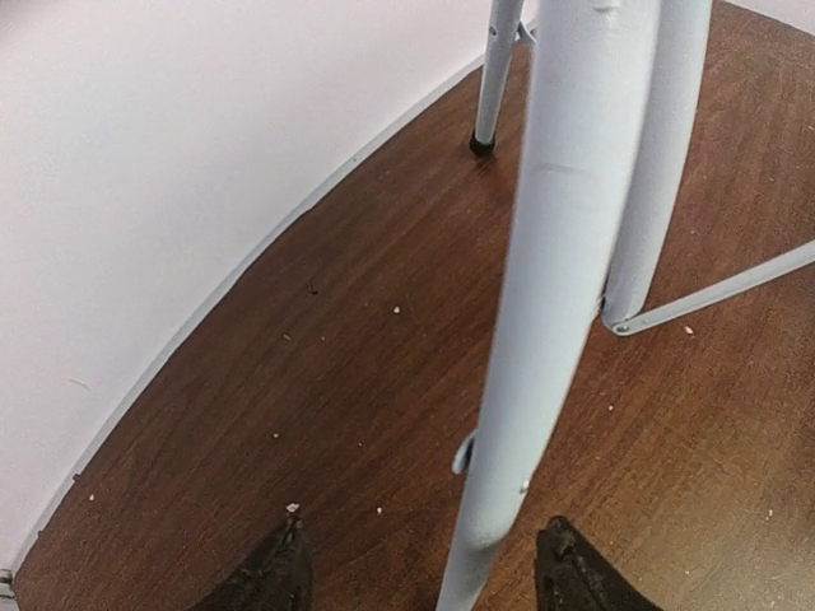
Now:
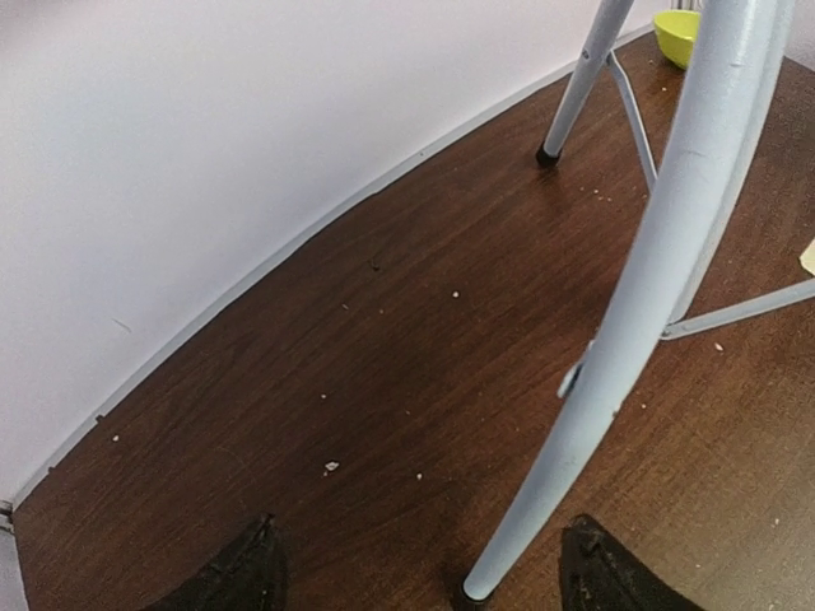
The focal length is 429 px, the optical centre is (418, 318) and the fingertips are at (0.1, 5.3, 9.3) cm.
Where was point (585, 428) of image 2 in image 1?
[491, 513]
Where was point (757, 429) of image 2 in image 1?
[740, 416]
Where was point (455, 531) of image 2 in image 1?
[422, 564]
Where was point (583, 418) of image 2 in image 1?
[486, 502]
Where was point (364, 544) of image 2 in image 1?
[336, 584]
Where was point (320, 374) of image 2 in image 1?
[270, 413]
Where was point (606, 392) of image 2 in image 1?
[505, 474]
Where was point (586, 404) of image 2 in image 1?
[485, 488]
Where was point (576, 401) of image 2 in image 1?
[470, 481]
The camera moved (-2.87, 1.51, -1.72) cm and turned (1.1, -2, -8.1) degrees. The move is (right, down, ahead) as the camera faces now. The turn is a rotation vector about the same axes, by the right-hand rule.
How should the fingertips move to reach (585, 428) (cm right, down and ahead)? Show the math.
Match in image 1: (491, 513)
Lens distortion: too large to triangulate
Estimated depth ~ 9.4 cm
Right of the camera ~ 4.0 cm
Down from the camera ~ 2.6 cm
Offset = (right, down, depth) - fingertips = (4.0, 2.6, 9.4) - (0.1, 5.3, 9.3) = (3.9, -2.7, 0.1) cm
Is that point where the fingertips would close? no
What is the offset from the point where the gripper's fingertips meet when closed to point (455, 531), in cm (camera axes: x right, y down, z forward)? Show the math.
Match in image 1: (422, 564)
Lens distortion: too large to triangulate
Estimated depth ~ 21.1 cm
Right of the camera ~ 2.0 cm
Down from the camera ~ 11.4 cm
Offset = (right, down, depth) - fingertips = (2.0, 11.4, 21.1) - (0.1, 5.3, 9.3) = (1.9, 6.1, 11.8) cm
Is that point where the fingertips would close? no
